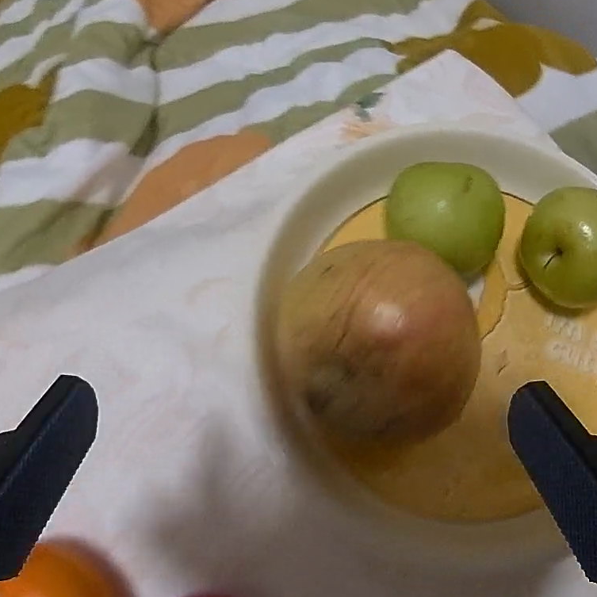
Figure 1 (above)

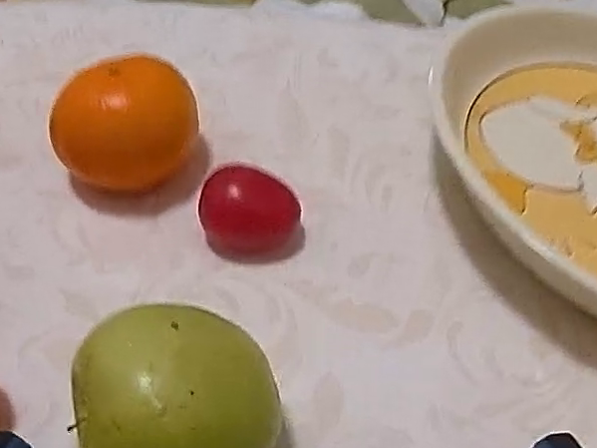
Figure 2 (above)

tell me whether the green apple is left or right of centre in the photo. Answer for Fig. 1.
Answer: right
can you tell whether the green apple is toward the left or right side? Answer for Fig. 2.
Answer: left
